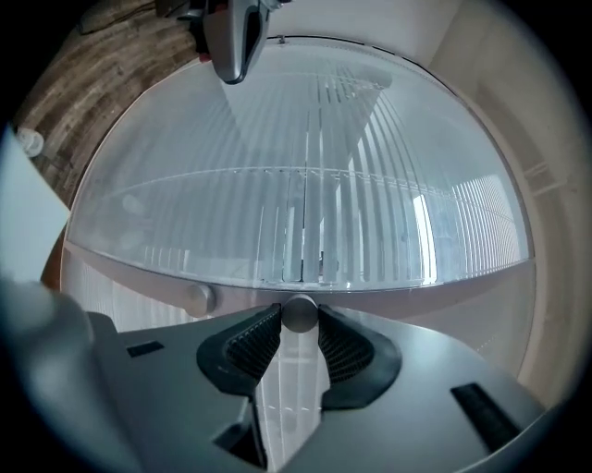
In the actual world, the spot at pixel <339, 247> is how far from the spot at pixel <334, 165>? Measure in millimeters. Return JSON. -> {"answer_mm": 108}
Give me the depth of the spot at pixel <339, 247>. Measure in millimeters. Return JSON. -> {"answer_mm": 140}
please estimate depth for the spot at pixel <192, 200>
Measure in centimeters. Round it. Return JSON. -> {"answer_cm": 15}
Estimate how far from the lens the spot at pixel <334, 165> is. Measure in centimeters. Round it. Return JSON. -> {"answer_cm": 17}
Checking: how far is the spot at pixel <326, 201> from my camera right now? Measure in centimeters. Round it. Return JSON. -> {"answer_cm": 15}
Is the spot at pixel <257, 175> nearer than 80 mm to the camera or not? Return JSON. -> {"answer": false}
